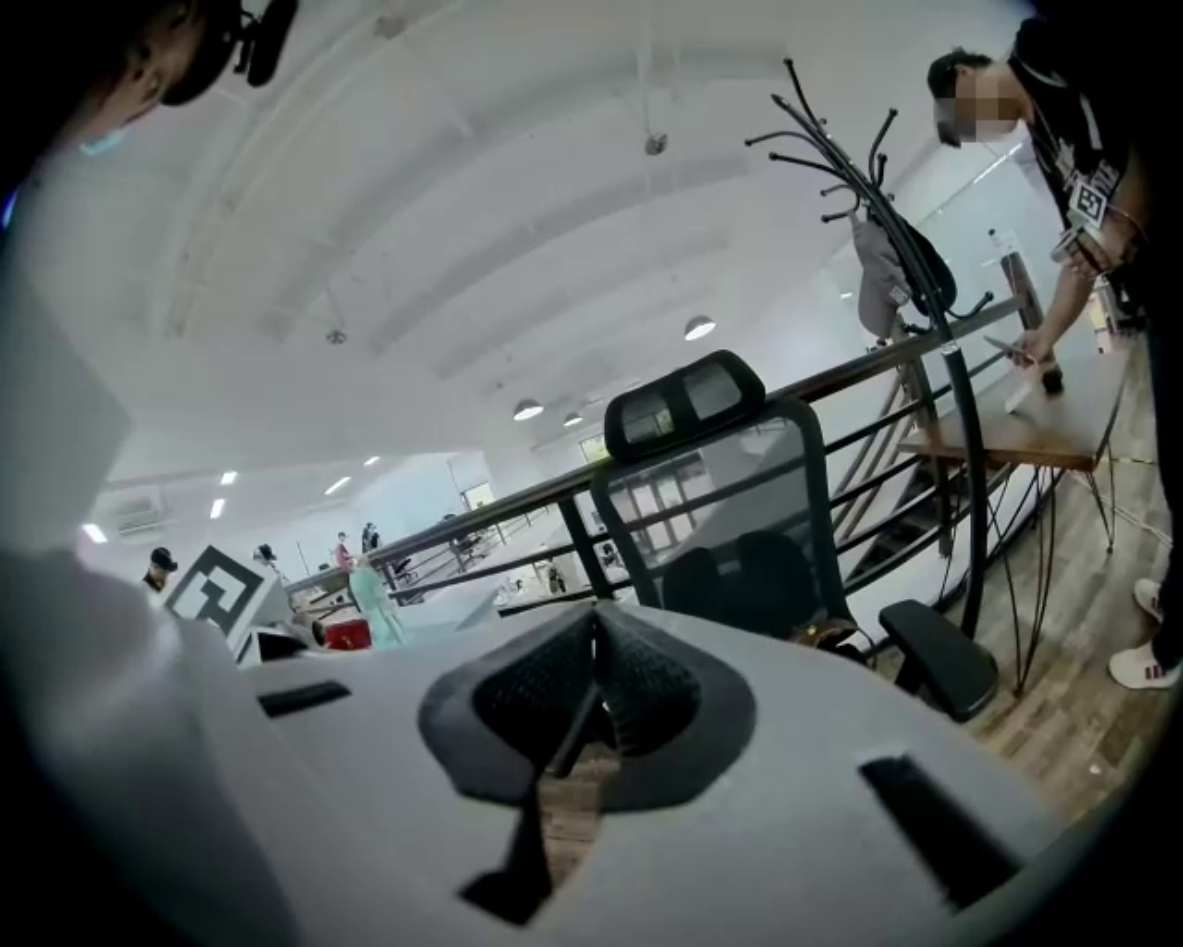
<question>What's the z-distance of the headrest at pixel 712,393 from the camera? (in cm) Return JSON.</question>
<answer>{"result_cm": 55.8}</answer>
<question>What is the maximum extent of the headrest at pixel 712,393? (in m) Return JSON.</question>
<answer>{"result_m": 0.341}</answer>
